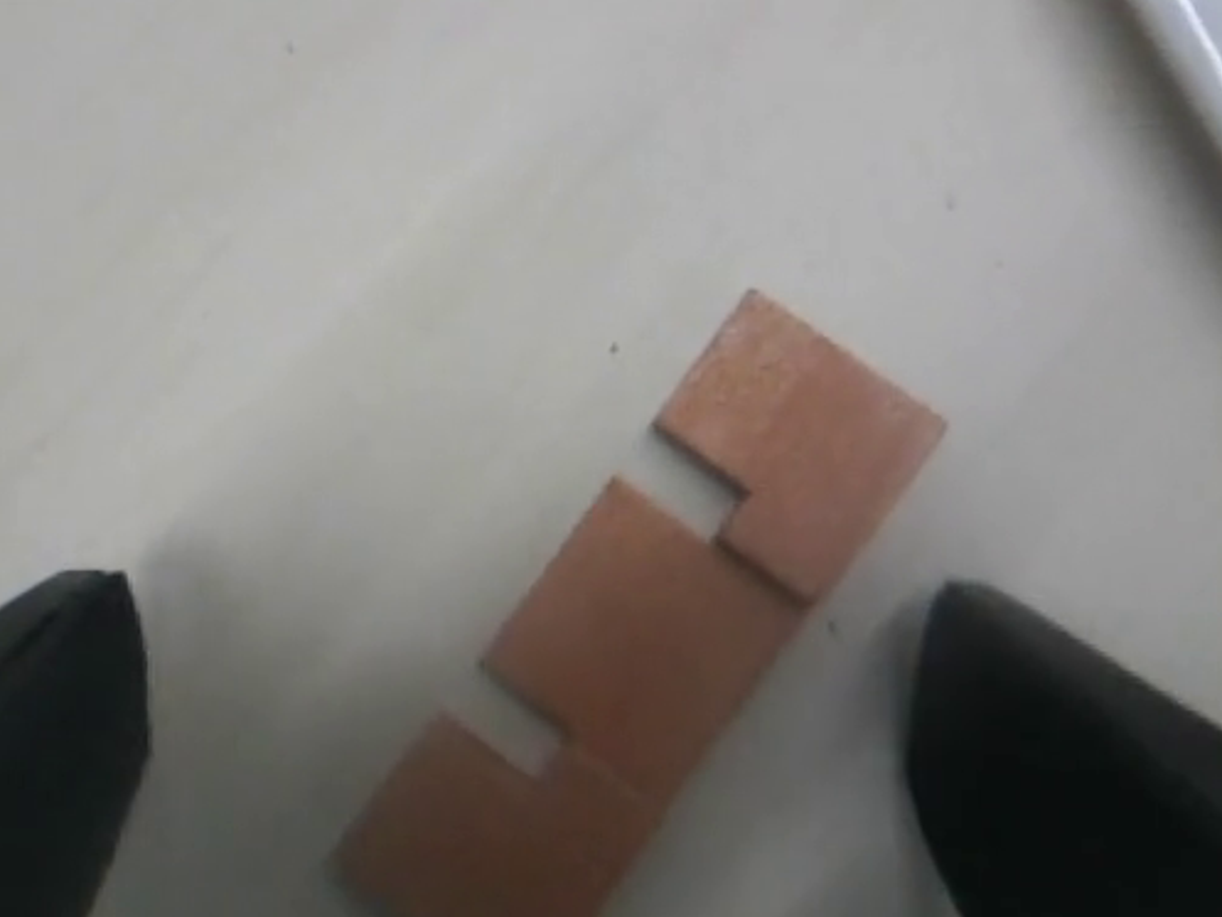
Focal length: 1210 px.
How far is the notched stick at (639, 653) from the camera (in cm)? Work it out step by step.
Actual span ≈ 2.5 cm
Edges: (539, 581), (728, 717)
Apparent span = sqrt((728 - 539)^2 + (717 - 581)^2) = 233 px
Depth = focal length * actual span / apparent span = 1210 * 2.5 / 233 = 13.0 cm
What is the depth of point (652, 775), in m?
0.130
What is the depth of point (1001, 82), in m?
0.136
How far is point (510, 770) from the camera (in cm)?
13.1
